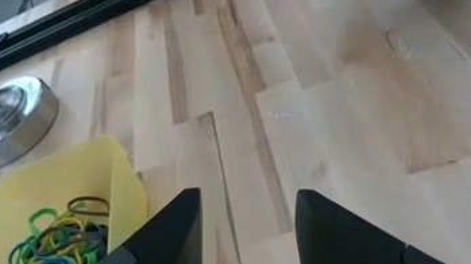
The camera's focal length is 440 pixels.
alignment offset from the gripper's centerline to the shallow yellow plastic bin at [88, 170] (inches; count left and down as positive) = (5, 4)
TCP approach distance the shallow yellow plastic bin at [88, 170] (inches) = 10
